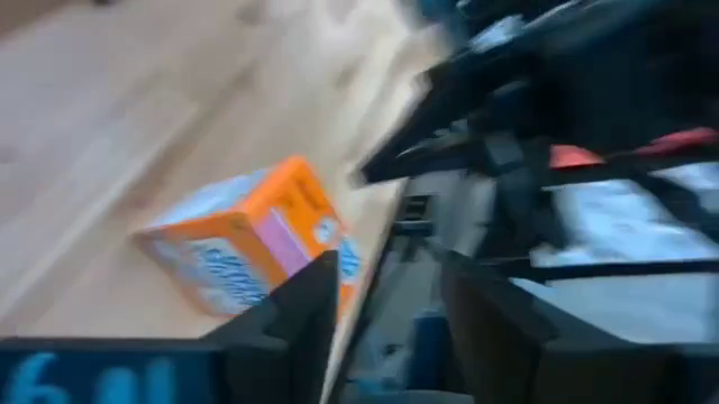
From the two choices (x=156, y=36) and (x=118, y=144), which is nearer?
(x=118, y=144)

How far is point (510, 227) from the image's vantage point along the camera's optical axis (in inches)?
9.18

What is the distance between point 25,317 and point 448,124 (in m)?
0.23

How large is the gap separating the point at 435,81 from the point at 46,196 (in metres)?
0.21

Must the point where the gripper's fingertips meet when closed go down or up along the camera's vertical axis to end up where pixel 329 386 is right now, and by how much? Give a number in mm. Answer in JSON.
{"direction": "down", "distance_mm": 141}

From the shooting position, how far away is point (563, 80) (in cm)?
14.6

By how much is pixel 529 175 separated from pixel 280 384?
0.602 feet

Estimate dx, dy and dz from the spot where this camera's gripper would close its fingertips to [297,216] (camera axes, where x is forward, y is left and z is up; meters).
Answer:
(0.050, 0.038, 0.014)

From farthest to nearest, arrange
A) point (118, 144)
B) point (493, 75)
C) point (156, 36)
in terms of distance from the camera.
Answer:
point (156, 36), point (118, 144), point (493, 75)

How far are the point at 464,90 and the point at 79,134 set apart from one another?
0.694 feet

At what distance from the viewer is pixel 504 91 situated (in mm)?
179

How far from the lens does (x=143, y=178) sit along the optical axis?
224 millimetres

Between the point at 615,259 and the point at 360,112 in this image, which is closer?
the point at 360,112

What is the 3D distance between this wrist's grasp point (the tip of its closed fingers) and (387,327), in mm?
305

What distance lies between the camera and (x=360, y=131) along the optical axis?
408 millimetres

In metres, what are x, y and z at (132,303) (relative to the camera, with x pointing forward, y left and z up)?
(0.210, 0.134, -0.057)

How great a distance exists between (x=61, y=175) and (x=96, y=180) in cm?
1.6

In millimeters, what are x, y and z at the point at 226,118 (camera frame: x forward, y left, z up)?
(276, 103, 66)

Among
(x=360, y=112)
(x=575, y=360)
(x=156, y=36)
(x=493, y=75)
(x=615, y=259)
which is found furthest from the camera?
(x=615, y=259)

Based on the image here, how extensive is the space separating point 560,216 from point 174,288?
0.23 m

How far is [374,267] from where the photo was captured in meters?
0.39

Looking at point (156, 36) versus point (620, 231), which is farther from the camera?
point (620, 231)

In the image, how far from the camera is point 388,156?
0.670ft

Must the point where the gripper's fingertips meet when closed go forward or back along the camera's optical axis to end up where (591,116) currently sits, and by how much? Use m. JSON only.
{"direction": "forward", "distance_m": 0.033}

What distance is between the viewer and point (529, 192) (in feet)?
0.66

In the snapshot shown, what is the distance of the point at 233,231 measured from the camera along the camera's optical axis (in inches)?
6.02

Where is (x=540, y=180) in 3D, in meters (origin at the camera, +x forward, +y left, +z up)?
(0.198, -0.098, 0.014)
